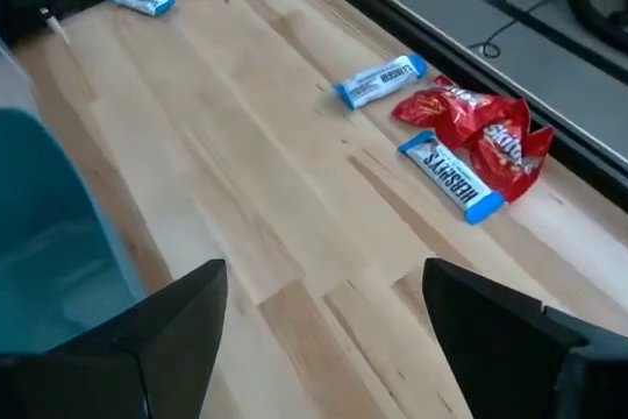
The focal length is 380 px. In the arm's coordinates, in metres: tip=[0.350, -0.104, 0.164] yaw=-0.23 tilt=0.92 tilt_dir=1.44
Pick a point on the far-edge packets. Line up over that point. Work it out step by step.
Far-edge packets: at (473, 122)
Spot straight below the gripper: (341, 370)
Gap right in the picture ~ 0.124 m
Gap up in the picture ~ 0.189 m
Picture right, in the arm's axes = (cos(yaw), sin(yaw)) = (cos(-0.23), sin(-0.23)) = (0.974, -0.228)
Picture up, in the arm's axes = (-sin(yaw), cos(yaw)) = (0.228, 0.974)
Move = gap right * picture right + gap up * picture up = 0.124 * (0.974, -0.228) + 0.189 * (0.228, 0.974) = (0.164, 0.156) m
New position = tip + move = (0.350, -0.104) + (0.164, 0.156) = (0.514, 0.052) m
Distance to move = sqrt(0.164**2 + 0.156**2) = 0.226 m
Lined up already (within 0.02 m)? 0.226 >= 0.02, so no
